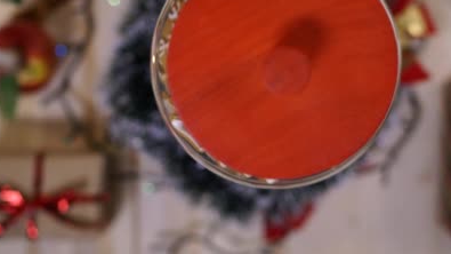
measured depth of the red bow on gift at pixel <31, 205>: 57.7 centimetres.
the red bauble at pixel <29, 53> distance from lens: 62.0 centimetres.
